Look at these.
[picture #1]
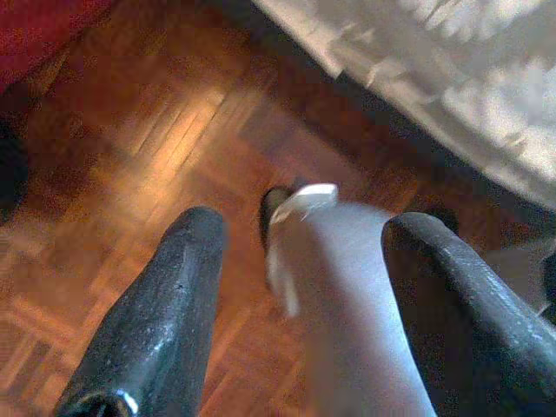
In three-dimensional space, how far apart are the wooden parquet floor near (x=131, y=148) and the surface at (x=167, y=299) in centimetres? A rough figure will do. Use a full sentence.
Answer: Taking depth into account, the wooden parquet floor near (x=131, y=148) and the surface at (x=167, y=299) are 60 cm apart.
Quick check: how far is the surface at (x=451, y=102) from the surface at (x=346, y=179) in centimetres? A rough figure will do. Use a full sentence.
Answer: The actual distance between the surface at (x=451, y=102) and the surface at (x=346, y=179) is close to 29 cm.
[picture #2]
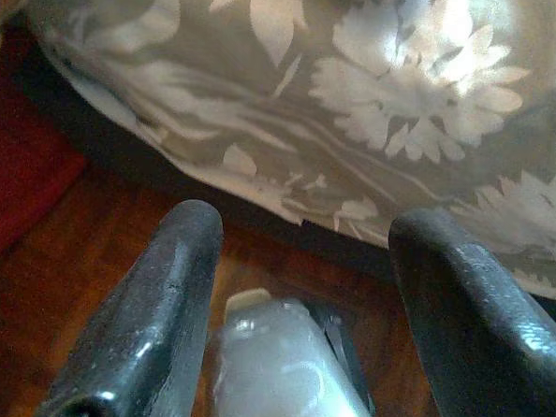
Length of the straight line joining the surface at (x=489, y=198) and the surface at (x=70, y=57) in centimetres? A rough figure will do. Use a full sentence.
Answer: Between the surface at (x=489, y=198) and the surface at (x=70, y=57), the distance is 33 cm.
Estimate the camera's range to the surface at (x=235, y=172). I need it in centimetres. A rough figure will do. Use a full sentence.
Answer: The camera sees the surface at (x=235, y=172) at a depth of 37 cm.
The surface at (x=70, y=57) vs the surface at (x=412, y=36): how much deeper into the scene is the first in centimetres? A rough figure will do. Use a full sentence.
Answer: The difference in camera distance, the surface at (x=70, y=57) minus the surface at (x=412, y=36), is 10 cm.
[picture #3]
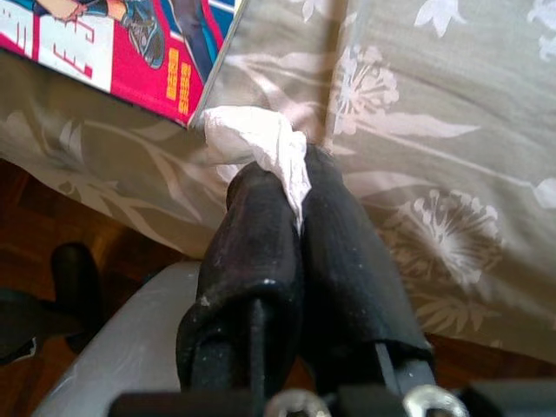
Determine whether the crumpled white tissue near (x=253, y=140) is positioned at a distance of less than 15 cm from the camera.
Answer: yes
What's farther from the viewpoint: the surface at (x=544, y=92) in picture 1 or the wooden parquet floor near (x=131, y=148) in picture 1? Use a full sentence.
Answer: Between the surface at (x=544, y=92) in picture 1 and the wooden parquet floor near (x=131, y=148) in picture 1, the one lying at greater depth is the wooden parquet floor near (x=131, y=148) in picture 1.
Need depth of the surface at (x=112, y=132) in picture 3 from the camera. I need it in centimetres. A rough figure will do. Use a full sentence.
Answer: The depth of the surface at (x=112, y=132) in picture 3 is 24 cm.
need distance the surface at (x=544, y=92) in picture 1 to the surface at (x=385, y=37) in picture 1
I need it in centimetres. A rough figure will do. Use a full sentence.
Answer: The distance from the surface at (x=544, y=92) in picture 1 to the surface at (x=385, y=37) in picture 1 is 14 cm.
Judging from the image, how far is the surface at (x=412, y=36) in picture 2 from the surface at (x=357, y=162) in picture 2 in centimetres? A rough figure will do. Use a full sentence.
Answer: A string stretched from the surface at (x=412, y=36) in picture 2 to the surface at (x=357, y=162) in picture 2 would measure 10 cm.
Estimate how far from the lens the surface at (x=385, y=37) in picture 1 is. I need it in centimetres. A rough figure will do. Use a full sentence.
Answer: The depth of the surface at (x=385, y=37) in picture 1 is 33 cm.
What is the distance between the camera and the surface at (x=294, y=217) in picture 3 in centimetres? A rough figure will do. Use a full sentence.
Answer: From the look of it, the surface at (x=294, y=217) in picture 3 is 6 cm from the camera.
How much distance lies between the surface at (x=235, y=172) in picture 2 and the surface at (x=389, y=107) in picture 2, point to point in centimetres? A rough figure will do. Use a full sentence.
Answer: In the real scene, the surface at (x=235, y=172) in picture 2 and the surface at (x=389, y=107) in picture 2 are separated by 19 cm, point to point.
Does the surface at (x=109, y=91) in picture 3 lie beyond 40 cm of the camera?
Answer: no
